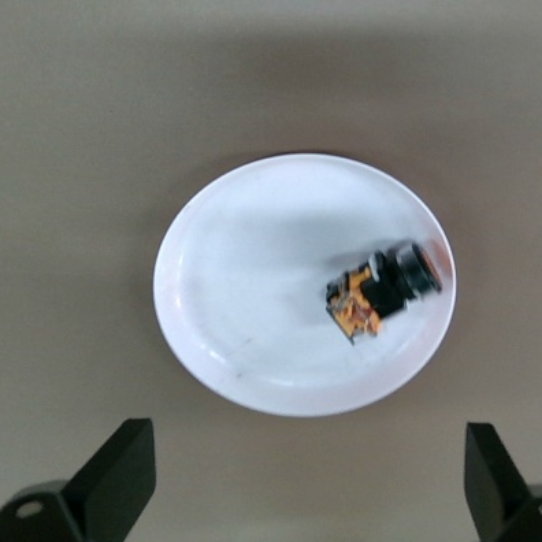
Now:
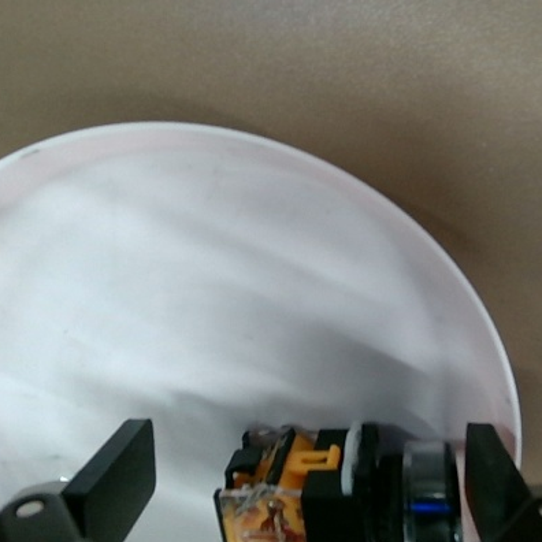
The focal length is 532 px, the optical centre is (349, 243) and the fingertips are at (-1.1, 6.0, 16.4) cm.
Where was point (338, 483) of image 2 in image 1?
[372, 278]
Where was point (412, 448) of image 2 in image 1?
[399, 254]
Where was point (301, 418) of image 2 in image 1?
[347, 266]
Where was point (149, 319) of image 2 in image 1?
[260, 256]
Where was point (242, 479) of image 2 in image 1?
[335, 299]
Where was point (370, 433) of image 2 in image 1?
[379, 256]
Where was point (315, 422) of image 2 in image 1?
[354, 264]
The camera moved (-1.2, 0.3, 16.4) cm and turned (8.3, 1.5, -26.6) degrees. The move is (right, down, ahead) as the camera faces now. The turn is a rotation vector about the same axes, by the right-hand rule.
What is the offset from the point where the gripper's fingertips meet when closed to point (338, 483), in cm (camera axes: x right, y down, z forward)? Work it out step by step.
In image 1: (372, 278)
Lens distortion: small
Without the rotation = (372, 278) rotated by (-8.3, -1.5, 26.6) degrees = (323, 357)
Shift in y = 357 − 483 = -126 px
Pixels from centre = 357 − 243 = 114 px
Depth = (focal length × move down − pixels from centre × move ahead) ÷ shift = (532 × 0.3 − 114 × 16.4) ÷ (-126) = (159.6 − 1869.6) ÷ (-126) = -1710 ÷ (-126) = 13.6 cm
Right of the camera = (x − centre x) × depth ÷ focal length = (338 − 349) × 13.6 ÷ 532 = -0.3 cm
Down from the camera = (y − centre y) × depth ÷ focal length = (483 − 243) × 13.6 ÷ 532 = 6.1 cm
Offset = (right, down, depth) − fingertips = (-0.3, 6.1, 13.6) − (-1.1, 6.0, 16.4) = (0.8, 0.1, -2.8) cm
Is that point where the fingertips would close? maybe
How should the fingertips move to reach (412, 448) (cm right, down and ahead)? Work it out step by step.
In image 1: (399, 254)
Lens distortion: small
Without the rotation = (399, 254) rotated by (-8.3, -1.5, 26.6) degrees = (358, 348)
Shift in y = 348 − 448 = -100 px
Pixels from centre = 348 − 243 = 105 px
Depth = (focal length × move down − pixels from centre × move ahead) ÷ shift = (532 × 0.3 − 105 × 16.4) ÷ (-100) = (159.6 − 1722) ÷ (-100) = -1562.4 ÷ (-100) = 15.6 cm
Right of the camera = (x − centre x) × depth ÷ focal length = (412 − 349) × 15.6 ÷ 532 = 1.8 cm
Down from the camera = (y − centre y) × depth ÷ focal length = (448 − 243) × 15.6 ÷ 532 = 6.0 cm
Offset = (right, down, depth) − fingertips = (1.8, 6.0, 15.6) − (-1.1, 6.0, 16.4) = (2.9, 0.0, -0.8) cm
Is that point where the fingertips would close? maybe
